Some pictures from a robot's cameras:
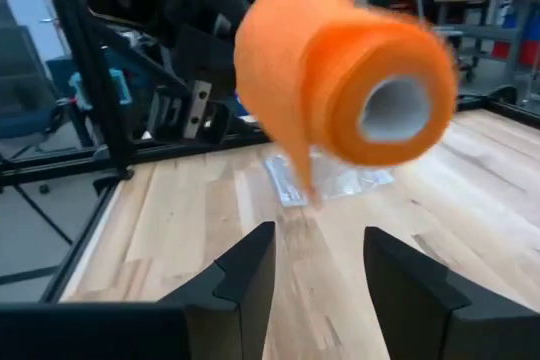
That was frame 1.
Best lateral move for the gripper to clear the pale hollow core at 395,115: left.
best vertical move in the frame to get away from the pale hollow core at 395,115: down
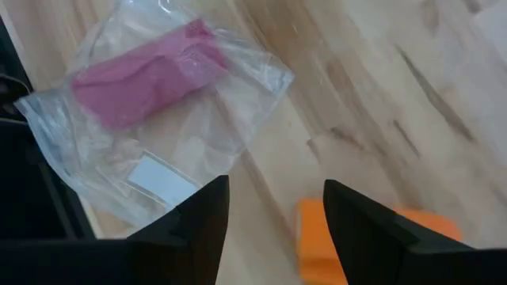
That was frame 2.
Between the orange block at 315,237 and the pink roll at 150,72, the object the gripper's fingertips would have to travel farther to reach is the pink roll.
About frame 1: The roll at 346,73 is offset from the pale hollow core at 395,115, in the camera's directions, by 0.6 inches left, 0.3 inches up and 0.5 inches back.
